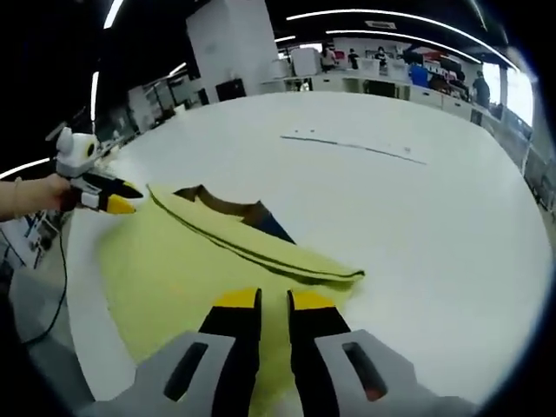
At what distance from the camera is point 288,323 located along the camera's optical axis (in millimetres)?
103

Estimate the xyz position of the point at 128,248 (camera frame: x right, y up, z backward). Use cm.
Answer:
(-21.6, -5.8, -20.4)

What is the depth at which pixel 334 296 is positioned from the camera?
0.121 metres

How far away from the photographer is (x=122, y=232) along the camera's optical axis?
9.22 inches

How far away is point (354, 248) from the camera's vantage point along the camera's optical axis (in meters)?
0.155

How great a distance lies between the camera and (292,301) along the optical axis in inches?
3.63

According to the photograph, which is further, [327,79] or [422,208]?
[327,79]

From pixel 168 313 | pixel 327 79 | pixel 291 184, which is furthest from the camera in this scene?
pixel 327 79

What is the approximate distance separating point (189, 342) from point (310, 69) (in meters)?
2.521

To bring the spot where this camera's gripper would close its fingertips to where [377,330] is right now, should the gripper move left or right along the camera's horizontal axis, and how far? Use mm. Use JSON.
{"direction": "right", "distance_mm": 64}

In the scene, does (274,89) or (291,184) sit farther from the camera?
(274,89)

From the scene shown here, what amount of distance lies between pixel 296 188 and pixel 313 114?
0.348m

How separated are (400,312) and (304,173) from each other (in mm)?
210

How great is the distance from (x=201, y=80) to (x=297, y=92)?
288.9cm

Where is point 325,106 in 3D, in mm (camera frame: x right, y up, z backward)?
(167, 337, -522)

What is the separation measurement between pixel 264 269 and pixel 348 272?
0.228 feet

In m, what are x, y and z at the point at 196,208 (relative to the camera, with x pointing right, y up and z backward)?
(-0.103, 0.001, -0.229)

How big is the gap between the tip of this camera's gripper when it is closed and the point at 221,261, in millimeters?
71

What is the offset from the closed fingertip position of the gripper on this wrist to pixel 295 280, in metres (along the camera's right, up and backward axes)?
(0.006, -0.001, -0.011)

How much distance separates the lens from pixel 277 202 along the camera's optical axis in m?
0.220

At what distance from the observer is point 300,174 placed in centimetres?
25.6

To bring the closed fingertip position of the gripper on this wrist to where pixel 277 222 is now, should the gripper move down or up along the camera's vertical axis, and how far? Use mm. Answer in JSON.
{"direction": "up", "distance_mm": 41}

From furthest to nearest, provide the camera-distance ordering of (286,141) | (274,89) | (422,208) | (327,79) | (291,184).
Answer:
(274,89), (327,79), (286,141), (291,184), (422,208)

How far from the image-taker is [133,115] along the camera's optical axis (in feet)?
13.411

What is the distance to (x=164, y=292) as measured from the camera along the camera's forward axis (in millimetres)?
148

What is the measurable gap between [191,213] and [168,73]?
267.58 inches

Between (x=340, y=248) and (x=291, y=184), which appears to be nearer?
(x=340, y=248)
